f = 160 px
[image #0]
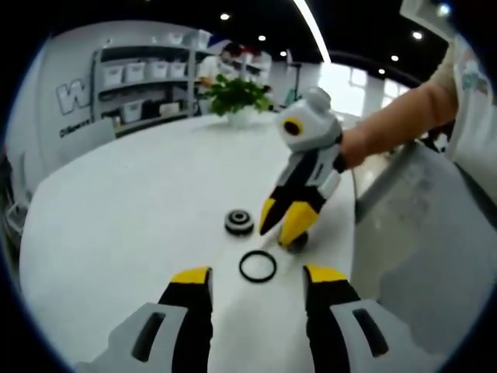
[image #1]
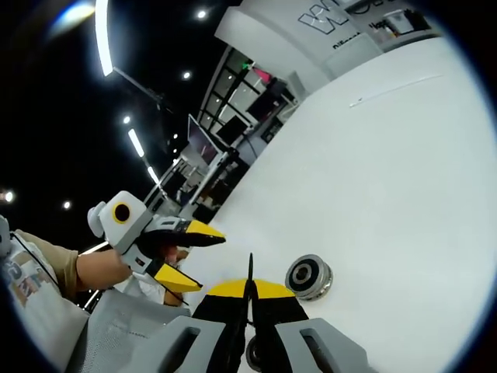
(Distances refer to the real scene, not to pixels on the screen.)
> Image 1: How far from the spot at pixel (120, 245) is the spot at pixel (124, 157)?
3318 mm
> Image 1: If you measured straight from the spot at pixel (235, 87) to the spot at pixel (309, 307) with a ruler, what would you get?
3625 mm
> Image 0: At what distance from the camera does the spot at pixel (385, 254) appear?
1001 mm
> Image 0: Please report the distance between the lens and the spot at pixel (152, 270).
162 mm
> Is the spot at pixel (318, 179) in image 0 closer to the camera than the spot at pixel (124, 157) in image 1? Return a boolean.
true
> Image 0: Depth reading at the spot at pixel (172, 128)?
833 mm
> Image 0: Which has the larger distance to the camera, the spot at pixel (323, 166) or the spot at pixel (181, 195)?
the spot at pixel (181, 195)
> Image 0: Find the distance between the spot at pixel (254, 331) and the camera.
120 mm
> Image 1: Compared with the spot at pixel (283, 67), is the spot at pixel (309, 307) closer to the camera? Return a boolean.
true
